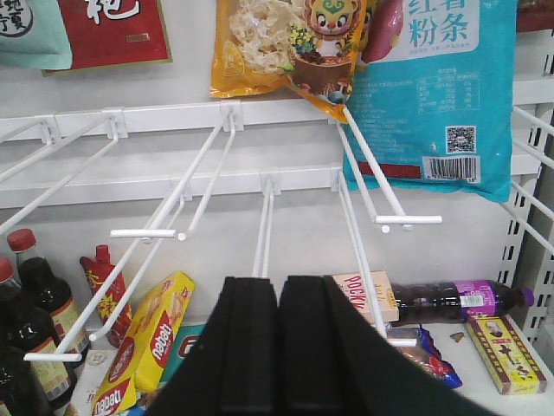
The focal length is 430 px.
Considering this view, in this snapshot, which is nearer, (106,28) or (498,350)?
(106,28)

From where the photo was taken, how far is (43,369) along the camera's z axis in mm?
560

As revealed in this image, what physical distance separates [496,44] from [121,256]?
566mm

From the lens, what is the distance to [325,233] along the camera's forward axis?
0.657m

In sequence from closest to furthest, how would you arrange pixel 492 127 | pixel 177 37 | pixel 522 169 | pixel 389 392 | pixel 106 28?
pixel 389 392
pixel 492 127
pixel 106 28
pixel 177 37
pixel 522 169

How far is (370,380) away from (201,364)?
3.2cm

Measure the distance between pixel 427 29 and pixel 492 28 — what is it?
0.185 ft

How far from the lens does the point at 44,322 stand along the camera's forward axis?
563 mm

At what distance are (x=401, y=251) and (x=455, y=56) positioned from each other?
34.7 cm

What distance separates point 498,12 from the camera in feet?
1.246

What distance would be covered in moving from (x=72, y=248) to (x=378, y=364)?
0.675 meters

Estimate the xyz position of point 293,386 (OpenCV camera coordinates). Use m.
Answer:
(0.002, 0.034, 0.077)

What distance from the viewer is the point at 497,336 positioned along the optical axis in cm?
63.1

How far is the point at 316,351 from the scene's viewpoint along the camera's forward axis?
0.287 feet

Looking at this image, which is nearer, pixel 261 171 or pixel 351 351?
pixel 351 351

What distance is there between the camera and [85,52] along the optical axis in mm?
474

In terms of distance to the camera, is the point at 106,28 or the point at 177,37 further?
the point at 177,37

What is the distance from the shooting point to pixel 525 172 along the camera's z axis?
1.880 feet

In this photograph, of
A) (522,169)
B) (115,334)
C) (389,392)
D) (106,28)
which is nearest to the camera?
(389,392)

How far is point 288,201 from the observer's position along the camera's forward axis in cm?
62.8

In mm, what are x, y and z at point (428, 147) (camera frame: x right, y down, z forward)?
(161, -53, 461)

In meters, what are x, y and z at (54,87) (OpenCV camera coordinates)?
(-0.287, -0.139, 0.539)

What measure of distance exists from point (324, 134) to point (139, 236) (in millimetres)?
350
